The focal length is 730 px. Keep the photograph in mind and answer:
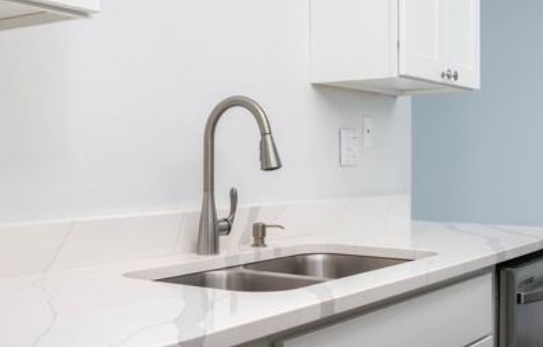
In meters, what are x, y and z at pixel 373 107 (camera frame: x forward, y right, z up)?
(2.57, 0.36, 0.23)

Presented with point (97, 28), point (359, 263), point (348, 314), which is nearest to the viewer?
point (348, 314)

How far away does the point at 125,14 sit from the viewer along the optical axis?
1.61 m

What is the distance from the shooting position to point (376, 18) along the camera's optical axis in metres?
2.11

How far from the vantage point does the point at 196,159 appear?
1806mm

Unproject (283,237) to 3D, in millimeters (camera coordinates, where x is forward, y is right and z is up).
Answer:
(2069, 36, -180)

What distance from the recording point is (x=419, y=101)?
4.98 m

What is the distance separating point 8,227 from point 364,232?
1.19m

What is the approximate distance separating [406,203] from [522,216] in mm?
2058

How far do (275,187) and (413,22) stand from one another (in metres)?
0.63

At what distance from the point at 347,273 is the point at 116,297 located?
0.90 m

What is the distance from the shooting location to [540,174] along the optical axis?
4.45 metres

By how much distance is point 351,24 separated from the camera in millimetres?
2168

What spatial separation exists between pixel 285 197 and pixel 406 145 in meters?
0.84

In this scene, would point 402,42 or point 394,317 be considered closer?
point 394,317

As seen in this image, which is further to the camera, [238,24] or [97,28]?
[238,24]

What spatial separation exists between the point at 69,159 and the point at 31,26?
0.28 meters

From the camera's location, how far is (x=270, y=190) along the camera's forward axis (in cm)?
207

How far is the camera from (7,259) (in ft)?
4.41

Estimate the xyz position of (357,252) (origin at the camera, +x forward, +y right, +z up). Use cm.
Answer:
(191, 23, -21)

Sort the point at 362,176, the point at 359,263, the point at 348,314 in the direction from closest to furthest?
the point at 348,314 < the point at 359,263 < the point at 362,176

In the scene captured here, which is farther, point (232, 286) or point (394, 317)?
point (232, 286)

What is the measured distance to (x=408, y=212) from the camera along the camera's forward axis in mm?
2760
